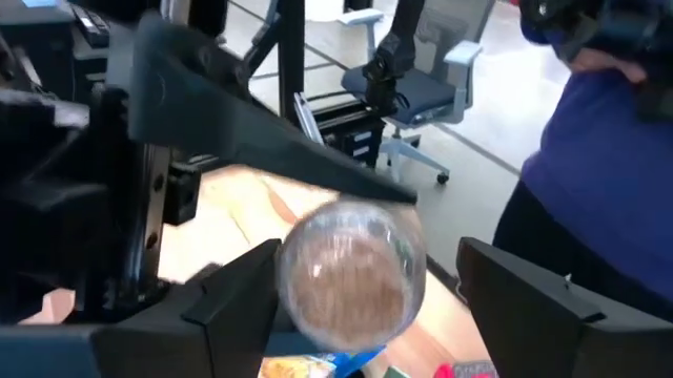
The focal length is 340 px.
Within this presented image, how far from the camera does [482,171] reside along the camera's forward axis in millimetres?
2138

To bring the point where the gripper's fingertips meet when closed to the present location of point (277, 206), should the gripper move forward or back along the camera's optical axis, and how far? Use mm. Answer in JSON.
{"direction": "forward", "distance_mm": 429}

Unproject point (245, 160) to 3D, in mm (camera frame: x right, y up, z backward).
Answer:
(-25, 8, -89)

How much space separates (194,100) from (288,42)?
20.16 inches

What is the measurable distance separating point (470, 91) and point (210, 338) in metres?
1.779

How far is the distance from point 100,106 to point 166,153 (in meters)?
0.024

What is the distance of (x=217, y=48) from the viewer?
0.103 meters

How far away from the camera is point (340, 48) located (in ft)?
11.603

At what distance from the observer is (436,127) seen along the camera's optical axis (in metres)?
2.505

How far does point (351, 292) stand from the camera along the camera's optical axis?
8.1 cm

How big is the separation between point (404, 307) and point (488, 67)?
13.363 ft

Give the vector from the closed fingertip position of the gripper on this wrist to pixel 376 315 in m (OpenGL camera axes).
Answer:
(-0.001, -0.011, 0.028)

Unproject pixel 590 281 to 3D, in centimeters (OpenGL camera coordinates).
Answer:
(45.9, -16.4, -61.6)

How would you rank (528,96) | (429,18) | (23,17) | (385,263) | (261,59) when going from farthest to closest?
(528,96)
(429,18)
(23,17)
(261,59)
(385,263)

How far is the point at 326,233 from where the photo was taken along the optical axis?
0.084 meters

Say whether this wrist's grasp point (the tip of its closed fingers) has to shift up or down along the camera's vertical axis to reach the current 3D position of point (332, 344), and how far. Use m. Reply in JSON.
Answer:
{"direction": "down", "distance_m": 0.019}

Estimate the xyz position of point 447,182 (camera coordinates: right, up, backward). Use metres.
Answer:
(0.643, 0.060, -2.027)

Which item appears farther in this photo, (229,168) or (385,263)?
(229,168)

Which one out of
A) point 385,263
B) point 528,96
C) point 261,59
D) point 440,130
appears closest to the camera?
point 385,263

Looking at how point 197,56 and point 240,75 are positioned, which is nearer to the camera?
point 197,56

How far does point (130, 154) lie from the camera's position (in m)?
0.101

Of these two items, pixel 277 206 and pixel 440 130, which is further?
pixel 440 130

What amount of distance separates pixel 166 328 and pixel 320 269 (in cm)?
3.6

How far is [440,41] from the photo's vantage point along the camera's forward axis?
1777mm

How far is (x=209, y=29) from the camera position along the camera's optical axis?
0.126 meters

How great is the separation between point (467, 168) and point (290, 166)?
7.298 feet

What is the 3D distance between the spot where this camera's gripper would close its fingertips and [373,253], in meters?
0.029
